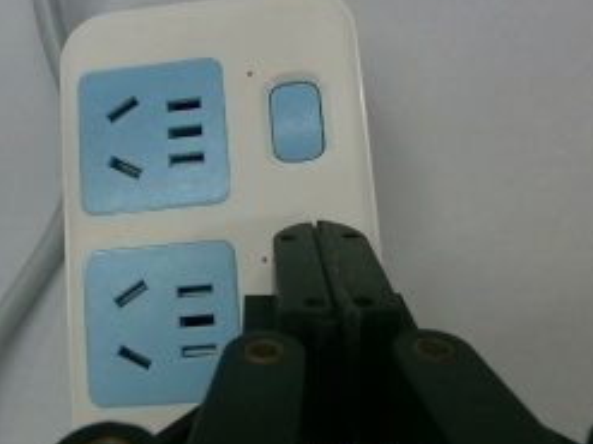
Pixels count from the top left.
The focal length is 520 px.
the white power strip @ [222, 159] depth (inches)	5
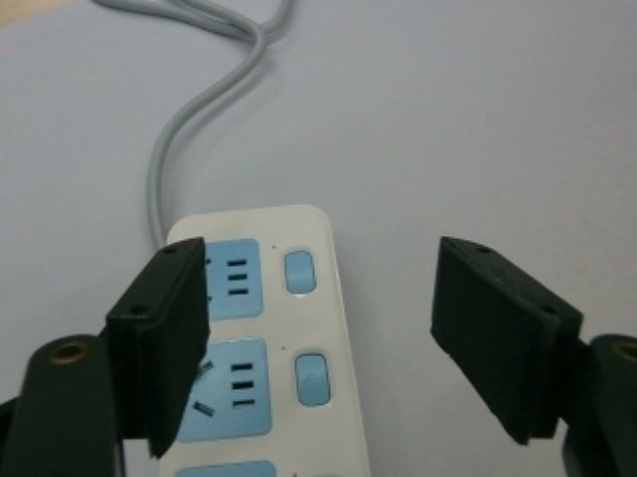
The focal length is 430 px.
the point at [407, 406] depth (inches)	7
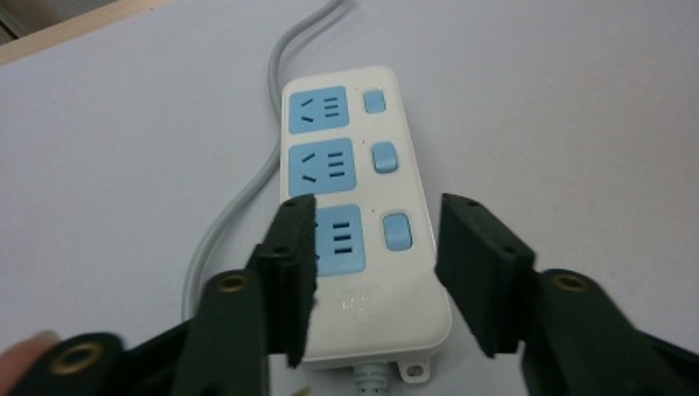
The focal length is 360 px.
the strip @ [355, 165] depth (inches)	7
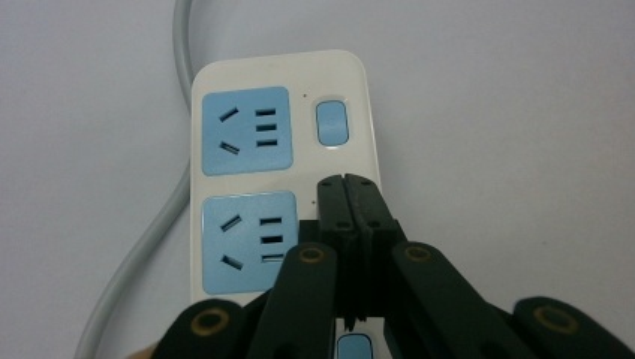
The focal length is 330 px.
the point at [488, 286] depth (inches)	5
